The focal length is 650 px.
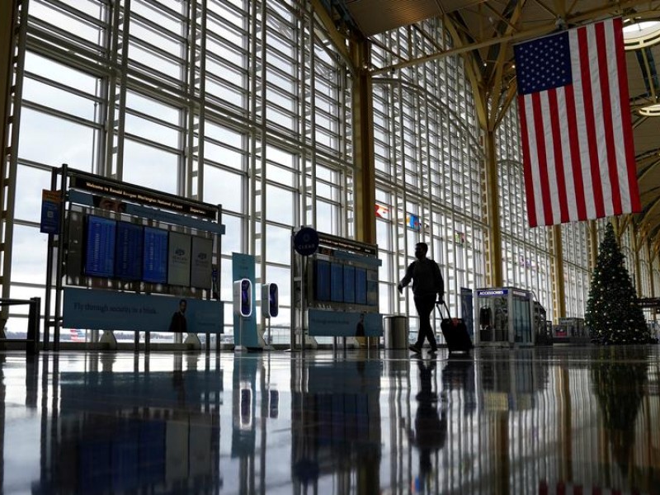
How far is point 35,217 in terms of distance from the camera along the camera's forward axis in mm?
13983

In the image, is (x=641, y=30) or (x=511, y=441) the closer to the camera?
(x=511, y=441)

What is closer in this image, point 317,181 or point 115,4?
point 115,4

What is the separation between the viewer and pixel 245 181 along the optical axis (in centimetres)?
1979

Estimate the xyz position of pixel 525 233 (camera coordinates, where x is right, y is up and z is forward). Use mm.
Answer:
(12135, 848, 40312)

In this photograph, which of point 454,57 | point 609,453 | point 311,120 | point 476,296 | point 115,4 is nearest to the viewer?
point 609,453

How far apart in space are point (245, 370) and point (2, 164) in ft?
33.7

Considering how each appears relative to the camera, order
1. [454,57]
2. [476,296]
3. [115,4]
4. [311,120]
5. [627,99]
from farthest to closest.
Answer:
[454,57] > [476,296] > [311,120] > [115,4] > [627,99]

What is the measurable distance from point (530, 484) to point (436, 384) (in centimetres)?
211

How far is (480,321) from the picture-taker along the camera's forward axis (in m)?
28.5

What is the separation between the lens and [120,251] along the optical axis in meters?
11.9

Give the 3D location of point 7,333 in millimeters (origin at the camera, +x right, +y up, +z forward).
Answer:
(-6697, -1793, 13744)

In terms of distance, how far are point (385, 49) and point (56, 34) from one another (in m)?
13.0

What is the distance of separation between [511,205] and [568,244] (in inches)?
530

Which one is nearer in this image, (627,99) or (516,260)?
(627,99)

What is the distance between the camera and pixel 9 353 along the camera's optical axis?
10.2 m

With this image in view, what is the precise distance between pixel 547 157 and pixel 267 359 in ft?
27.9

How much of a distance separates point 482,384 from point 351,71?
23184 mm

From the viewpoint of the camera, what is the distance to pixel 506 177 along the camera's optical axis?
127ft

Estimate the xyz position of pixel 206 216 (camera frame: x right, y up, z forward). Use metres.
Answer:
(-2.65, 0.66, 14.08)

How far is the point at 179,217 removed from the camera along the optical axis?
13335mm

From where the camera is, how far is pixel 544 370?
13.4 feet

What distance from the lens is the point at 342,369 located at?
4.41 metres
